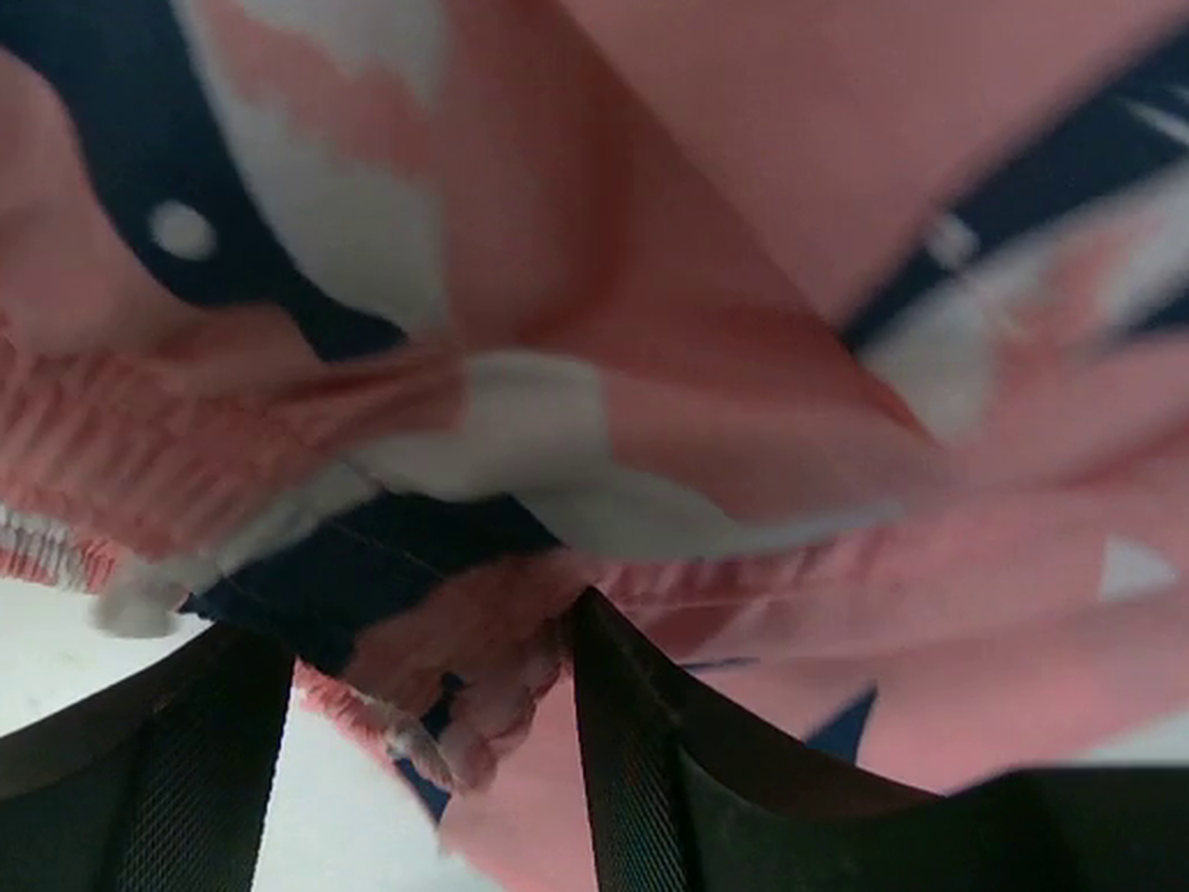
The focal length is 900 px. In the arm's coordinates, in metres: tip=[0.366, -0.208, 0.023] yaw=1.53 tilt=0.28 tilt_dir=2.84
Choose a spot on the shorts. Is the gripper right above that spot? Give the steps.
Shorts: at (466, 711)
Spot straight below the gripper: (436, 597)
Gap right in the image ~ 0.004 m
Gap up in the image ~ -0.009 m
Image right, in the arm's axes = (cos(yaw), sin(yaw)) = (cos(1.53), sin(1.53)) = (0.041, 0.999)
Image up, in the arm's axes = (-sin(yaw), cos(yaw)) = (-0.999, 0.041)
Move = gap right * image right + gap up * image up = 0.004 * (0.041, 0.999) + (-0.009) * (-0.999, 0.041) = (0.009, 0.004) m
New position = tip + move = (0.366, -0.208) + (0.009, 0.004) = (0.375, -0.204) m
Length of the move = sqrt(0.009**2 + 0.004**2) = 0.010 m
Lined up (within 0.02 m)? 0.010 < 0.02, so yes
